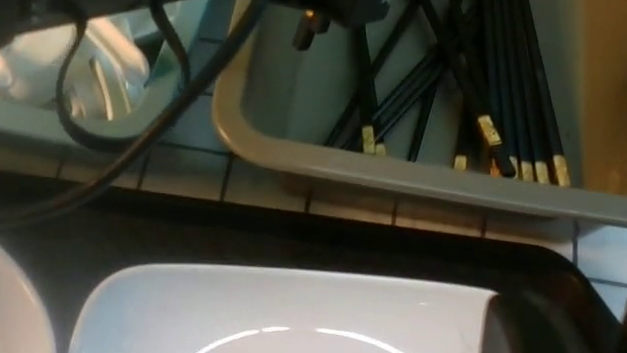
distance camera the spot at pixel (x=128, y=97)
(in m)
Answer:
0.446 meters
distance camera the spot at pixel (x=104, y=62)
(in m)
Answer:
0.457 meters
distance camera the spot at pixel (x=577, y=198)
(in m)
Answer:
0.415 meters
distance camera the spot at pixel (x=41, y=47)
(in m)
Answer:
0.472 meters
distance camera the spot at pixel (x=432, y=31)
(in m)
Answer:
0.571 meters
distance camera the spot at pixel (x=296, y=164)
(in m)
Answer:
0.417 meters
